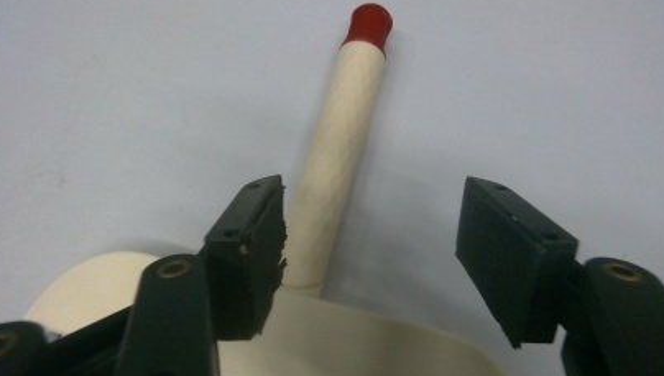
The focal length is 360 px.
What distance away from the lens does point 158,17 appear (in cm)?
20.2

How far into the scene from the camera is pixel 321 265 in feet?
0.469

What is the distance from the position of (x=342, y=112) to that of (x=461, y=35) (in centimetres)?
9.4

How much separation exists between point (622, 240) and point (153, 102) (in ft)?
0.740

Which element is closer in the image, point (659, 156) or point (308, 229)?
point (308, 229)

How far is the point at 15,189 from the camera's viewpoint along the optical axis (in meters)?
0.159

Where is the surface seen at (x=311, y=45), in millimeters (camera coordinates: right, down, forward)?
(-11, -78, 194)

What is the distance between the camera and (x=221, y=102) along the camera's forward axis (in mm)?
178

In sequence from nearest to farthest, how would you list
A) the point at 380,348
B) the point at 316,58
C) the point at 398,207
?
the point at 380,348 → the point at 398,207 → the point at 316,58

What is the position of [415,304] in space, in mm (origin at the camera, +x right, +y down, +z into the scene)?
(33, 46, 141)

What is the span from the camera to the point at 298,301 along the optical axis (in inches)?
5.09

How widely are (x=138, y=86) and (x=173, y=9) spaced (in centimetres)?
5.6

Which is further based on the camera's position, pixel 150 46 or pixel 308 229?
pixel 150 46

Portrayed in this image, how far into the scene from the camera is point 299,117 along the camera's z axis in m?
0.175

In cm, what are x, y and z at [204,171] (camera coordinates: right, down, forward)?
(-5.8, -0.8, 16.3)

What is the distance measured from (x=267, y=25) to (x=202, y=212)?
0.371ft

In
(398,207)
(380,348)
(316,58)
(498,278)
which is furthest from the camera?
(316,58)

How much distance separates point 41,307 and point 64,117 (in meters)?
0.091

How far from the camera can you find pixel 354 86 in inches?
6.34

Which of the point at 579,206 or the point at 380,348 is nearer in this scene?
the point at 380,348

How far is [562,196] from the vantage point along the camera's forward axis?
0.523 ft

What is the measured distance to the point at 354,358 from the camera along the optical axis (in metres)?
0.118
